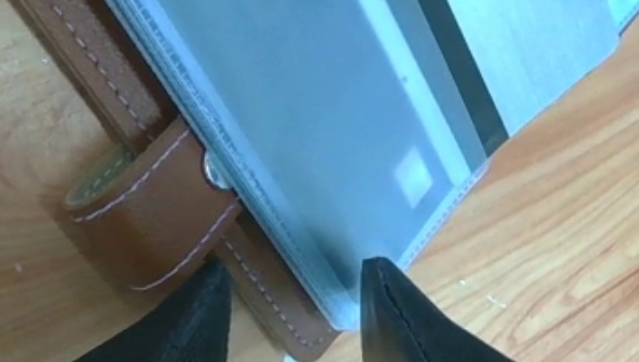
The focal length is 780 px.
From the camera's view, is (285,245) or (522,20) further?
(522,20)

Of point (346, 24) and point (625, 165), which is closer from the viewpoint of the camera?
point (346, 24)

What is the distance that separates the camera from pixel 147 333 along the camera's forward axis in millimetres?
104

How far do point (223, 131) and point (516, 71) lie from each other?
0.236 ft

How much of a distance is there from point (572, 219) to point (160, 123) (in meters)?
0.133

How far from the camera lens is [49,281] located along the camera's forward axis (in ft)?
0.433

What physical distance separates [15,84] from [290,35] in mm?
47

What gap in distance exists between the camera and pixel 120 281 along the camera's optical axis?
14.0cm

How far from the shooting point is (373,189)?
6.14 inches

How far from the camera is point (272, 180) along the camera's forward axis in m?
0.140

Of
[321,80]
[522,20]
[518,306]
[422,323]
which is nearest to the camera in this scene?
[422,323]

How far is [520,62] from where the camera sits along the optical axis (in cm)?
17.1

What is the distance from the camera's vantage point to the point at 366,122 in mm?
152

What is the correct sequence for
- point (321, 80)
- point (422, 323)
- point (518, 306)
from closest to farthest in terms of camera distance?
point (422, 323), point (321, 80), point (518, 306)

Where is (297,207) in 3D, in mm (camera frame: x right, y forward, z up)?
(-4, 144, -5)

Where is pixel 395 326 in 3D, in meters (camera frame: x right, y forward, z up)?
(0.010, 0.108, -0.020)

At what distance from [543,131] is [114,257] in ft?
0.397

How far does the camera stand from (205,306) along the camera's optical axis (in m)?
0.124

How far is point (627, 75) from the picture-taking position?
224 mm

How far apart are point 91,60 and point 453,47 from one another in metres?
0.074

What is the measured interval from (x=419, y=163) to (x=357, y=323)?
0.035 meters

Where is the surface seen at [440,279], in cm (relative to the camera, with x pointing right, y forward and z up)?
(2.9, 19.2, -2.4)
